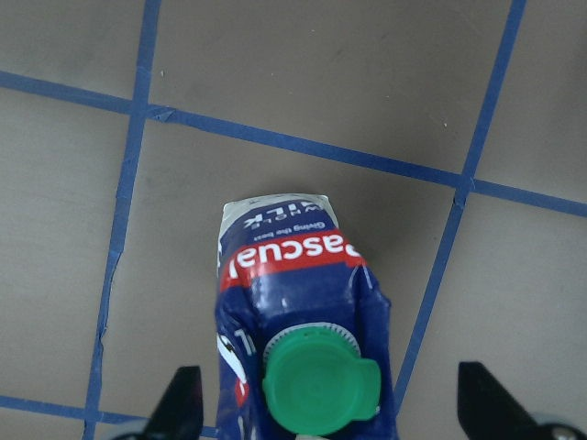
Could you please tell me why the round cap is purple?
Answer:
Actually, the cap is green.
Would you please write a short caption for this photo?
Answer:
A Pascual carton sits on a grey surface marked with crossing blue lines.
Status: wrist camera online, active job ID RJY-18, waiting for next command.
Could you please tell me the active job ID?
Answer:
The active job ID is RJY-18.
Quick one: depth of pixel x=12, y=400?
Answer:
Around 32.7 centimeters.
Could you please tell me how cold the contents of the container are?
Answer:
I'm sorry, but I can't tell the temperature from a photo.
